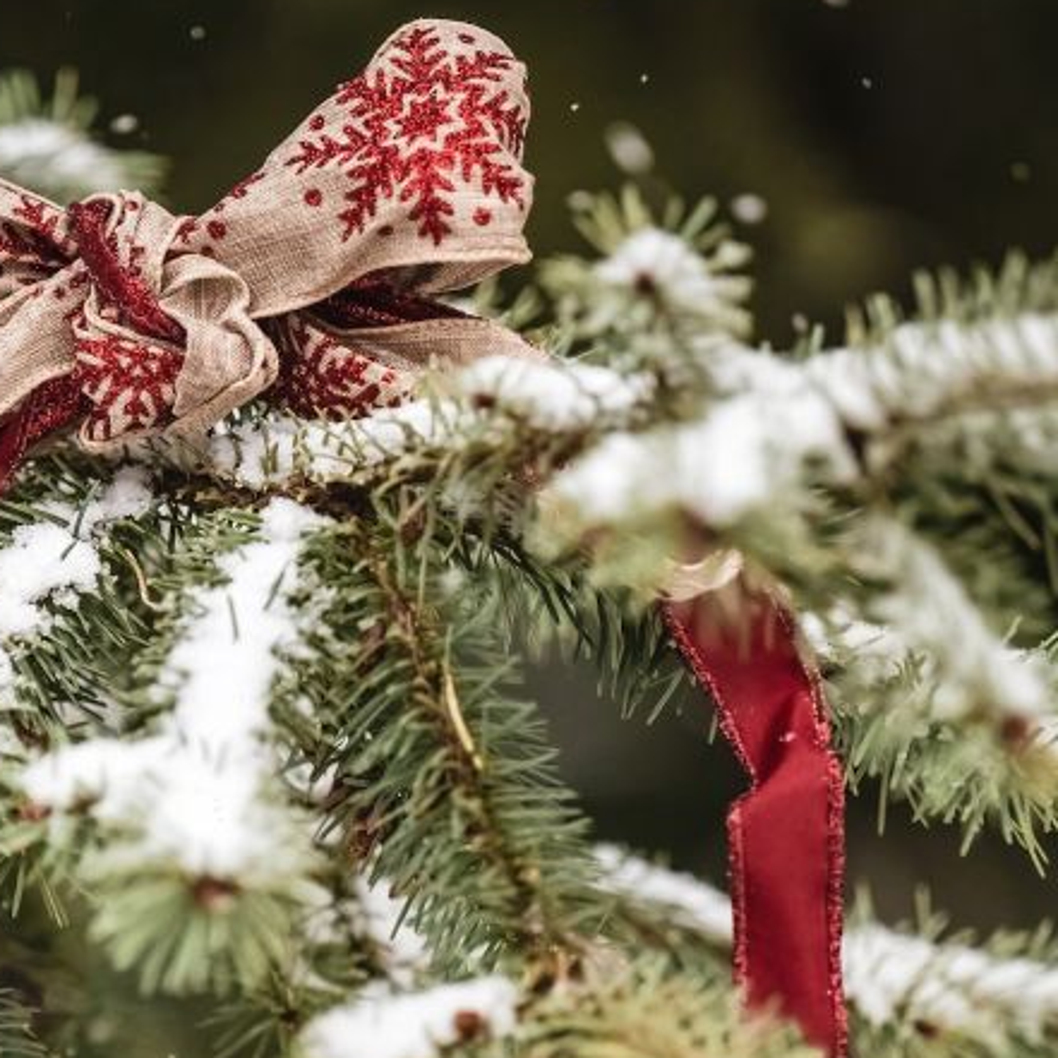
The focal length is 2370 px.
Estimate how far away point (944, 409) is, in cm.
38.2
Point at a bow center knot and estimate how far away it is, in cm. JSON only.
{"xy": [157, 320], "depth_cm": 51.3}
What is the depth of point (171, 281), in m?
0.518
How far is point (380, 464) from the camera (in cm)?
49.3
